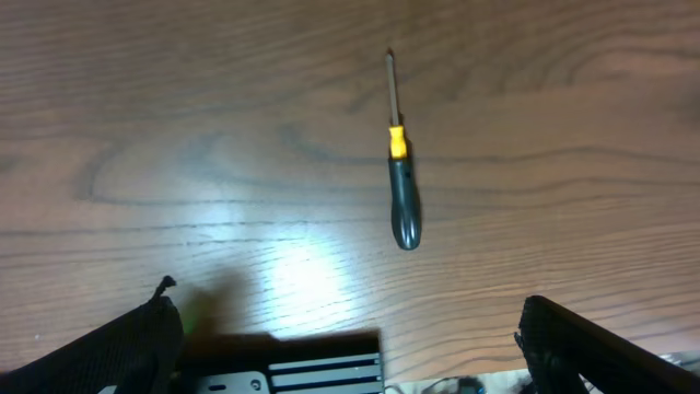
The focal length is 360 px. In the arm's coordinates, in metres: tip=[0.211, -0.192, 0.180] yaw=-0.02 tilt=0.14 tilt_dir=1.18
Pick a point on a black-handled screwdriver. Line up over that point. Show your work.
Black-handled screwdriver: pixel (405, 190)
Where the gripper would land: (335, 167)
Error right in the picture: about 0.051 m
Error up in the picture: about -0.013 m
Picture right, in the arm's axes = (cos(yaw), sin(yaw)) = (cos(-0.02), sin(-0.02)) = (1.000, -0.020)
Picture up, in the arm's axes = (-sin(yaw), cos(yaw)) = (0.020, 1.000)
Move = error right * picture right + error up * picture up = 0.051 * (1.000, -0.020) + (-0.013) * (0.020, 1.000) = (0.051, -0.014) m
Target = tip + move = (0.211, -0.192) + (0.051, -0.014) = (0.262, -0.206) m
Distance to move = sqrt(0.051^2 + (-0.014)^2) = 0.053 m
Already lined up (within 0.02 m)? 0.053 >= 0.02, so no
